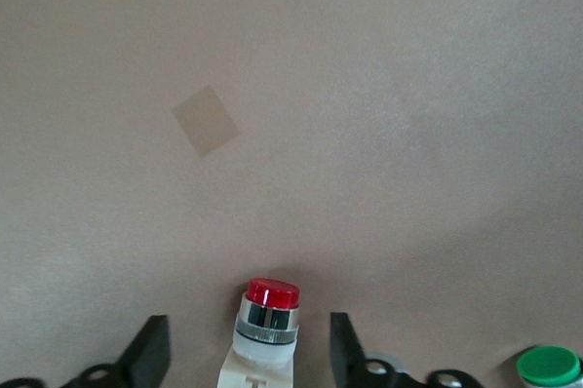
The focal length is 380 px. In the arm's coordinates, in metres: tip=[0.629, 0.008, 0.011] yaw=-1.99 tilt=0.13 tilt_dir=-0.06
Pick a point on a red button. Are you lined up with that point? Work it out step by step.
Red button: at (262, 349)
Where the gripper would land: (250, 330)
Error right in the picture ≈ 0.006 m
Error up in the picture ≈ -0.005 m
Picture right, in the arm's axes = (cos(yaw), sin(yaw)) = (cos(-1.99), sin(-1.99)) = (-0.407, -0.913)
Picture up, in the arm's axes = (-sin(yaw), cos(yaw)) = (0.913, -0.407)
Move = error right × picture right + error up × picture up = 0.006 × (-0.407, -0.913) + (-0.005) × (0.913, -0.407) = (-0.007, -0.003) m
Target = tip + move = (0.629, 0.008) + (-0.007, -0.003) = (0.622, 0.005) m
Distance to move = √((-0.007)² + (-0.003)²) = 0.008 m
Lined up (within 0.02 m)? 0.008 < 0.02, so yes
